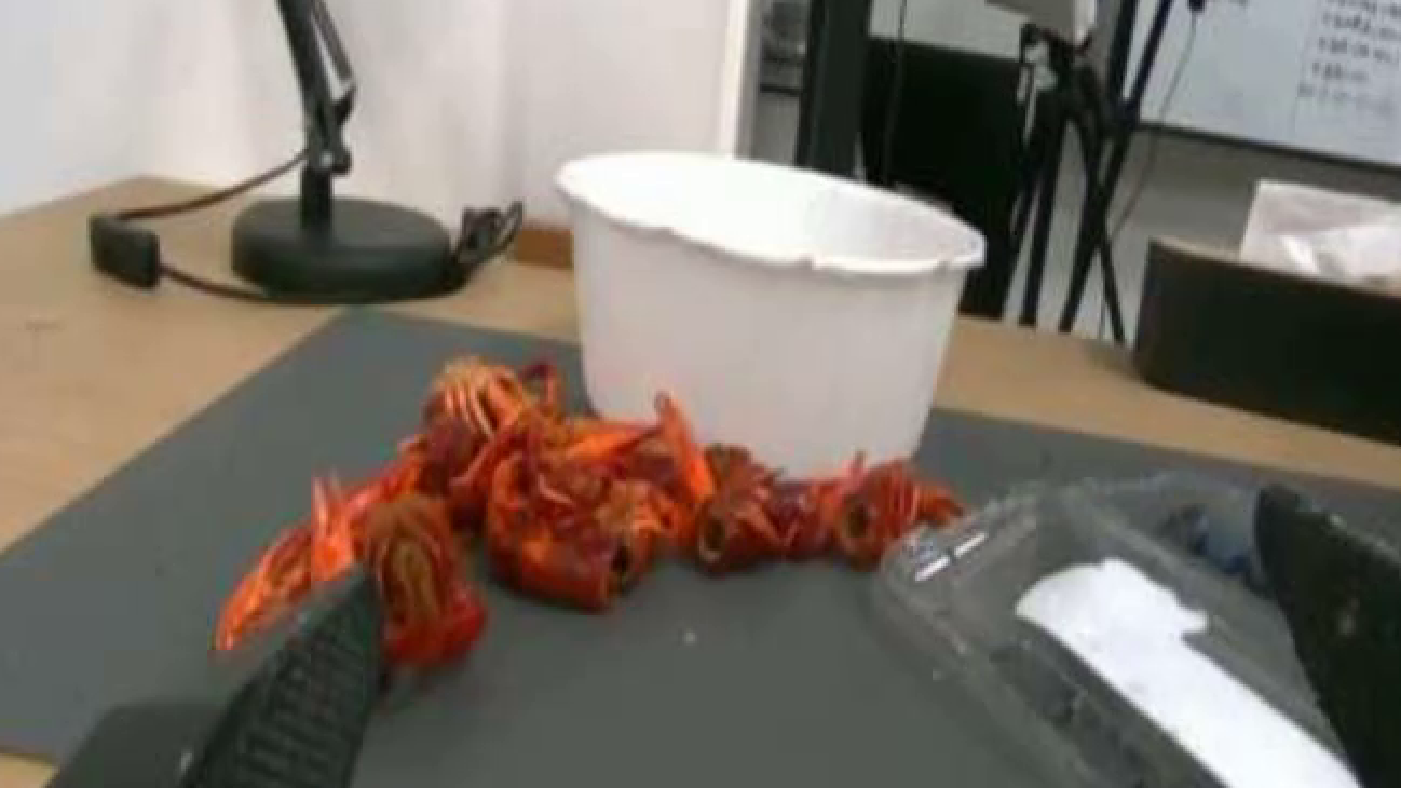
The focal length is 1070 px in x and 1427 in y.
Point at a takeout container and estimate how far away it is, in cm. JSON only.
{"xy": [771, 294], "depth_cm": 46.4}
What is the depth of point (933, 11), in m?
2.64
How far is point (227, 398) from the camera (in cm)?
51.4
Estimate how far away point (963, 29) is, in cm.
264.4
